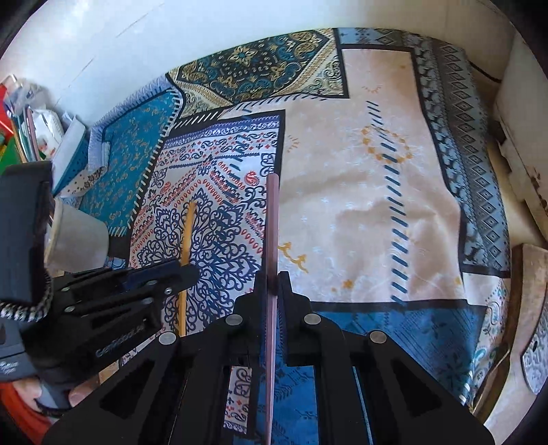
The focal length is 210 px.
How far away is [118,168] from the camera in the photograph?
0.908 feet

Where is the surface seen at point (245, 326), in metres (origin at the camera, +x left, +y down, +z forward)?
(0.009, 0.039, 0.075)

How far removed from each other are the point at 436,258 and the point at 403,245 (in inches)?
1.20

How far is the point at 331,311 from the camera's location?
13.9 centimetres

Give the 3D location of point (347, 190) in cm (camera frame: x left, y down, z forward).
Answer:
(-6.5, -2.9, 16.2)

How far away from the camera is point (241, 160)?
0.663ft

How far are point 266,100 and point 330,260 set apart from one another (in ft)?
0.628

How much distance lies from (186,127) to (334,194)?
0.714ft

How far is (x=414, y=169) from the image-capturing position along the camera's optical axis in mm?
150

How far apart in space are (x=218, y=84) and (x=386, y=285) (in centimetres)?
31.8

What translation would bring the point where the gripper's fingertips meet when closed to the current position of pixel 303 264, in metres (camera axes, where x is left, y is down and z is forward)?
(-0.026, -0.008, 0.025)

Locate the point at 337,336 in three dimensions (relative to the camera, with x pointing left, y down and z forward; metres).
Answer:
(-0.025, 0.040, 0.066)

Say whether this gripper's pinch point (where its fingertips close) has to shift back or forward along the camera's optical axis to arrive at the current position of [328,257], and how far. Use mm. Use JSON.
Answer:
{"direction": "forward", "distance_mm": 21}

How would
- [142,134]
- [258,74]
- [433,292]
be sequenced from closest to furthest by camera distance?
[433,292], [258,74], [142,134]

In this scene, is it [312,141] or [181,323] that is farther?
[312,141]

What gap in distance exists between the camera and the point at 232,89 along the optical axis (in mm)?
251

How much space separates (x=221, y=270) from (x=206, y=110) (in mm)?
220

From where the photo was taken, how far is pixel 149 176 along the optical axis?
0.787ft

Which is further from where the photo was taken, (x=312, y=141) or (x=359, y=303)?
(x=312, y=141)

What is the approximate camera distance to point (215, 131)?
8.92 inches

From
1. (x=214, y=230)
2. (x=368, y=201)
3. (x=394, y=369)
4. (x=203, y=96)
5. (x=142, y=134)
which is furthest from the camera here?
(x=142, y=134)

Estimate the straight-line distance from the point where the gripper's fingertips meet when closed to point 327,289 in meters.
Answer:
0.046

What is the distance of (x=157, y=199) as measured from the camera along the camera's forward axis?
21.8 cm

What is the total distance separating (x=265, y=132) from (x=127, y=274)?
7.41 inches

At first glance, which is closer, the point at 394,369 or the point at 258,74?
the point at 394,369

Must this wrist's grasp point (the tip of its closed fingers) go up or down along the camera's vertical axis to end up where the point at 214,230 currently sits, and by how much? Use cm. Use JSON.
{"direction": "up", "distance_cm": 3.3}

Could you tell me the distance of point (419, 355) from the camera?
0.344 feet
